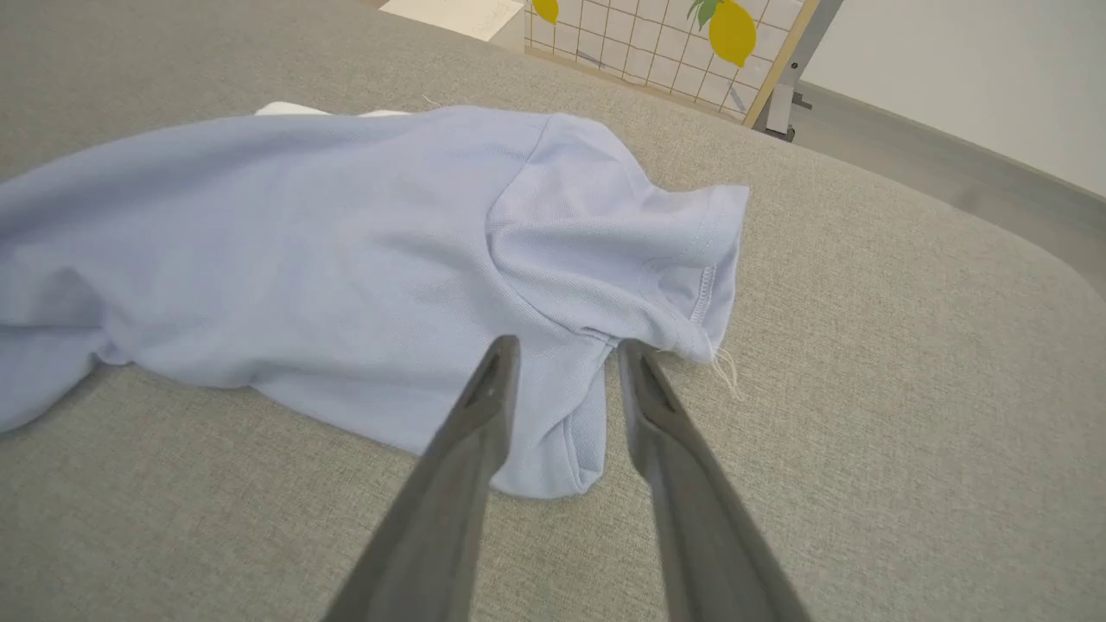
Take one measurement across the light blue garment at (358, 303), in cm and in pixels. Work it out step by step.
Physical span ≈ 15.2 cm
Edge pixels: (343, 427), (382, 118)
Apparent span = sqrt((382 - 343)^2 + (427 - 118)^2) = 311 px
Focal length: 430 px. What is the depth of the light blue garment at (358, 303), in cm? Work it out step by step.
Depth = focal length * physical span / apparent span = 430 * 15.2 / 311 = 21.0 cm
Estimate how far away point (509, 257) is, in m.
0.19
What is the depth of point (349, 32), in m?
0.34
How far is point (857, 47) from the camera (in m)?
0.76
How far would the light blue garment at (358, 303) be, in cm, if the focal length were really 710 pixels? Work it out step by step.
Depth = focal length * physical span / apparent span = 710 * 15.2 / 311 = 34.7 cm
